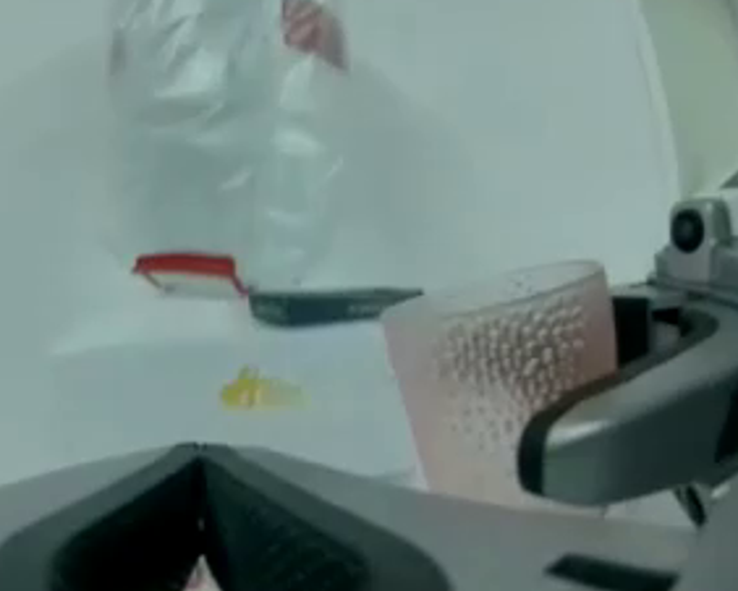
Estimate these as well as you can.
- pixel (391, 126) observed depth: 0.637 m.
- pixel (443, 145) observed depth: 0.677 m.
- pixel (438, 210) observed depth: 0.677 m.
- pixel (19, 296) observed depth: 0.435 m.
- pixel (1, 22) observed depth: 0.363 m.
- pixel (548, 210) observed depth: 0.772 m.
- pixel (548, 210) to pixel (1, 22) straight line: 1.051 m.
